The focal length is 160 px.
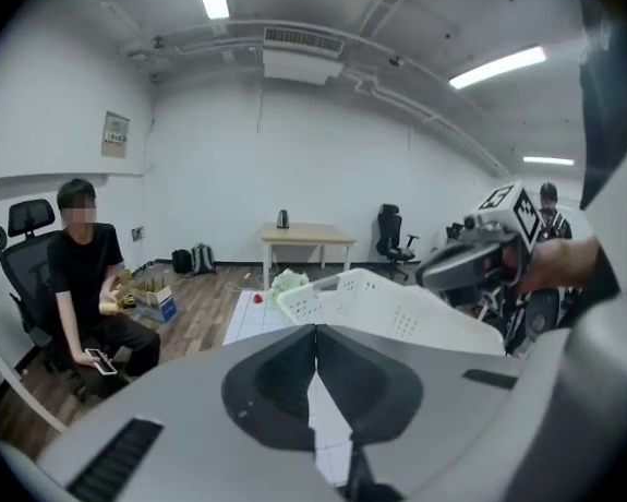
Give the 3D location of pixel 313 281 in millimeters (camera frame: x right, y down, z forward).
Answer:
(1, 442, 2400)

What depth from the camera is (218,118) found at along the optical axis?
178.1cm

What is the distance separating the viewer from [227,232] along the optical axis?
7.740 feet

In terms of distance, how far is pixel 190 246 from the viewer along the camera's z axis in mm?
2265

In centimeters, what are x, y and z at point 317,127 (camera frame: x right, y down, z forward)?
(7.1, -186.6, 212.2)

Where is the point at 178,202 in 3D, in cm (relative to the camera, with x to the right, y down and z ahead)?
(-205.4, -72.6, 202.3)

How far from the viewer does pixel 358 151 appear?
2.356 metres

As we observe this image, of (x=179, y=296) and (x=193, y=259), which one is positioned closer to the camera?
(x=179, y=296)

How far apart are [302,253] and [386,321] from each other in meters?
2.404

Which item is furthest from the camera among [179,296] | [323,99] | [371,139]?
[371,139]

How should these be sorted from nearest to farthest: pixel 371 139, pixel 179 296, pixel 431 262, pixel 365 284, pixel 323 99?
pixel 431 262, pixel 365 284, pixel 179 296, pixel 323 99, pixel 371 139

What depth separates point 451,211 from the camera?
3.127 m

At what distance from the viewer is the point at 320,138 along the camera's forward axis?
86.04 inches

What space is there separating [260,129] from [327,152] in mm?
1063

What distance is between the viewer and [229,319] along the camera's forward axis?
56.90 inches

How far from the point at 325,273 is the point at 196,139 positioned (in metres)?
2.888

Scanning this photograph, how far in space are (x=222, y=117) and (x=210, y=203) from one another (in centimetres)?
130.5

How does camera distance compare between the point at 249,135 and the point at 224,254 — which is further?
the point at 224,254

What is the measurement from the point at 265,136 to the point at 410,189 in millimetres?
2673

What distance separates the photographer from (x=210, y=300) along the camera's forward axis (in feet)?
5.423

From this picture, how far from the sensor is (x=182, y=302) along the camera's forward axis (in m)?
1.513

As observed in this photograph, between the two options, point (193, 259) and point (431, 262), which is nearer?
point (431, 262)

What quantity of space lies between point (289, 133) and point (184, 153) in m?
1.597
